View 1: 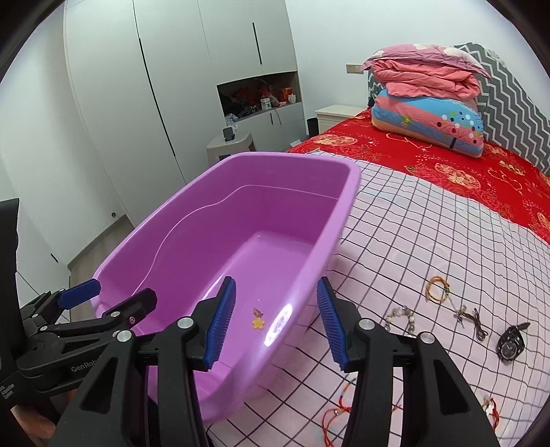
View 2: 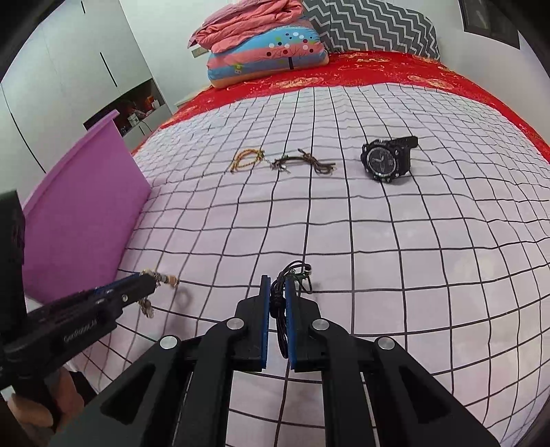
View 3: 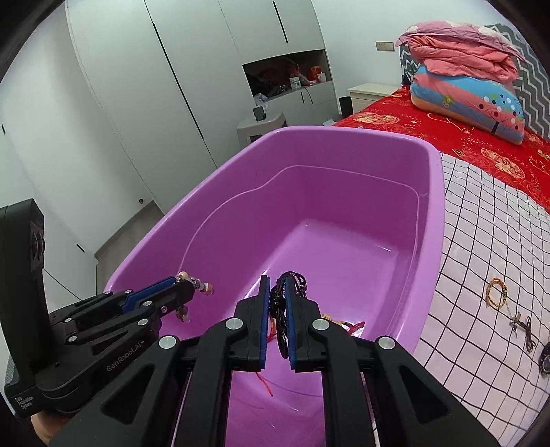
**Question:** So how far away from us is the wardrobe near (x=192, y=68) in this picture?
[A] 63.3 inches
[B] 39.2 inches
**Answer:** [B] 39.2 inches

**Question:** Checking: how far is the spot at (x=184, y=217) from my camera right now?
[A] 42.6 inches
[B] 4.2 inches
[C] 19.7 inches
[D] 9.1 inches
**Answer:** [D] 9.1 inches

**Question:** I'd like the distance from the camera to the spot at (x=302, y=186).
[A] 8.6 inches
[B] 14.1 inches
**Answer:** [B] 14.1 inches

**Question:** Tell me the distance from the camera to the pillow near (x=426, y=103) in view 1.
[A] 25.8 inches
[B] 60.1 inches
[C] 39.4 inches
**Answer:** [A] 25.8 inches

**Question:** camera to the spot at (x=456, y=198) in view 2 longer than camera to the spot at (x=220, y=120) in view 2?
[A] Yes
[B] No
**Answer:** [B] No

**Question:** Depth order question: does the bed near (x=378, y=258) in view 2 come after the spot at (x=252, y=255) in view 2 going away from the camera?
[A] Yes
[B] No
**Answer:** [B] No

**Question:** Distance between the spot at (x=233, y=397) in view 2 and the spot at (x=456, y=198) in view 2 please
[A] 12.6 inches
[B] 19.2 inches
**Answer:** [A] 12.6 inches

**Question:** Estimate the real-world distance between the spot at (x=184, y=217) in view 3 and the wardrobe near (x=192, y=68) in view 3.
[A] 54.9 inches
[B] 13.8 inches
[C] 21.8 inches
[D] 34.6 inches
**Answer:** [A] 54.9 inches

